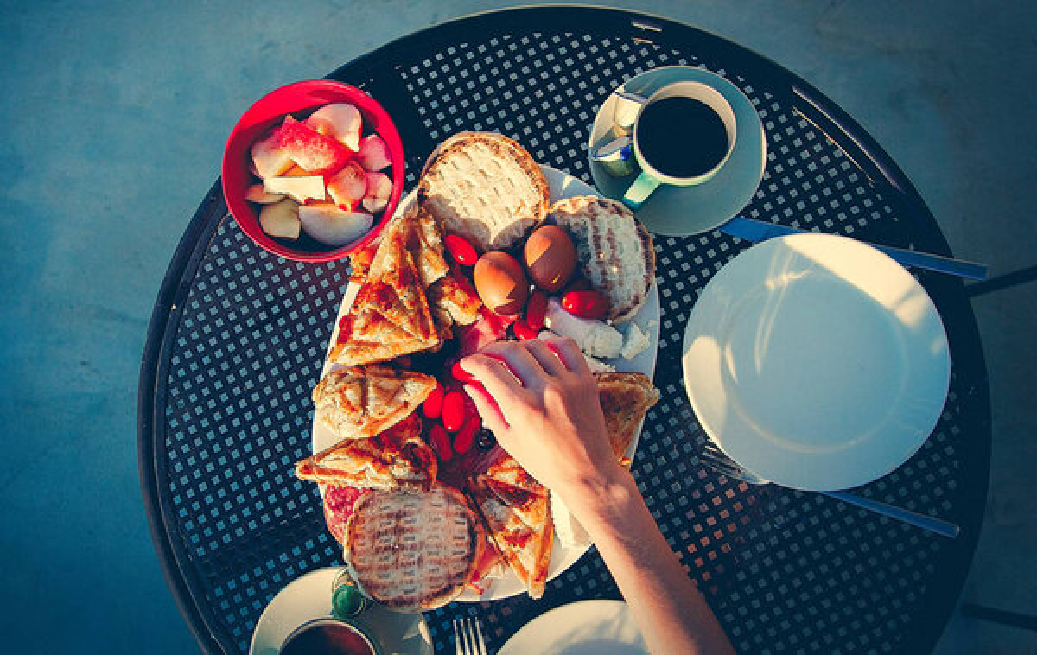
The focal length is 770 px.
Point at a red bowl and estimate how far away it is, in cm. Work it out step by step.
Location: (273, 116)
Edge pixels: (230, 209), (377, 102)
Span in the image = √((377 - 230)² + (209 - 102)²) = 182 px
Real span ≈ 14.3 cm
Distance from the camera = focal length × real span / span in the image = 770 × 14.3 / 182 = 60.5 cm
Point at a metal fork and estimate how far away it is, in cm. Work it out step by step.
Location: (844, 496)
Edge pixels: (699, 455), (958, 531)
Span in the image = √((958 - 699)² + (531 - 455)²) = 270 px
Real span ≈ 22.7 cm
Distance from the camera = focal length × real span / span in the image = 770 × 22.7 / 270 = 64.7 cm
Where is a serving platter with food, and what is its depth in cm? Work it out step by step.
Location: (413, 375)
Edge pixels: (393, 607), (541, 168)
Span in the image = √((541 - 393)² + (607 - 168)²) = 463 px
Real span ≈ 35.8 cm
Distance from the camera = focal length × real span / span in the image = 770 × 35.8 / 463 = 59.5 cm
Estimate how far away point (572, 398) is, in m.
0.53
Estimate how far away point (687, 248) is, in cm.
67.2
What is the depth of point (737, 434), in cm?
57.9
